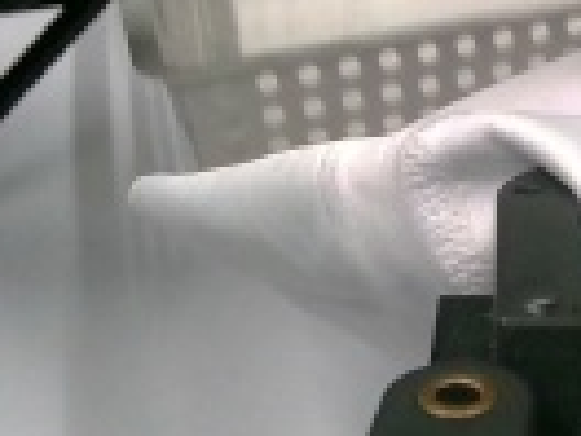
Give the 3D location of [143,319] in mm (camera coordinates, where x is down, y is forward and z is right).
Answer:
(37, 380, -52)

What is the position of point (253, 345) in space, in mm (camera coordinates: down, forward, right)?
(46, 363, -12)

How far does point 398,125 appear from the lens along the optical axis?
38.1 centimetres

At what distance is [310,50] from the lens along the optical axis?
1.135 ft

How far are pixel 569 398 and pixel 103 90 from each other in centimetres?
43.1

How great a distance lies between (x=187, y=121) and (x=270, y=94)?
0.104 feet

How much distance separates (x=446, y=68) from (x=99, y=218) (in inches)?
6.24

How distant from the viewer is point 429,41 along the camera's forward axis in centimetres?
35.1

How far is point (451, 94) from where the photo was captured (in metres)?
0.374

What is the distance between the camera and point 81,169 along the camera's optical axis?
446 millimetres

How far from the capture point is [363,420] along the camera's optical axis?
1.092ft

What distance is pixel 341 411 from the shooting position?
0.337 metres

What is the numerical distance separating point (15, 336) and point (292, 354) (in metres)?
0.103

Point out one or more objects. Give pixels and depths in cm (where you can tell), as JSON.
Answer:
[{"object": "basket", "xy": [415, 63], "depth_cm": 35.9}, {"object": "garment", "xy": [415, 195]}]

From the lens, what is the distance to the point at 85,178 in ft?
1.447
